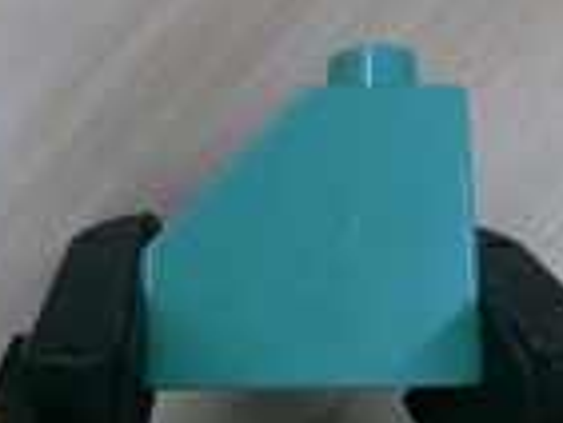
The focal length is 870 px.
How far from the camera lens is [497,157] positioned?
0.457ft

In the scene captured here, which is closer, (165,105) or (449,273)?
(449,273)

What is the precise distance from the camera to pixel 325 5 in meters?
0.14

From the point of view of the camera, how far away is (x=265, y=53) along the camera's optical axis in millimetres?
140

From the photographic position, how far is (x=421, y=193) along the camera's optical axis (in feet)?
0.30

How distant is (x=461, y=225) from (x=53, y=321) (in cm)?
4.2

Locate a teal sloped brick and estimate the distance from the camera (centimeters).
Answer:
(325, 249), 9.0 centimeters

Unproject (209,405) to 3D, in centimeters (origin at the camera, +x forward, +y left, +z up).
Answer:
(13.1, 1.1, -3.0)

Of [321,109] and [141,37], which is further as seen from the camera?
[141,37]

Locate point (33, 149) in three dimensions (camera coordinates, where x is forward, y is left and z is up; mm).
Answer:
(136, 39, 10)

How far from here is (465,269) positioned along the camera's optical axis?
0.09m

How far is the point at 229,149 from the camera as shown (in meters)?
0.14

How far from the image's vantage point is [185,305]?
0.294 feet

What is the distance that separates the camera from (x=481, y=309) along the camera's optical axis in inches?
3.48

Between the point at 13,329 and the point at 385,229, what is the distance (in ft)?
0.22

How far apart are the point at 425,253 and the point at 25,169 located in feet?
0.24

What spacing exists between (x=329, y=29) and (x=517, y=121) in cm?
3.3
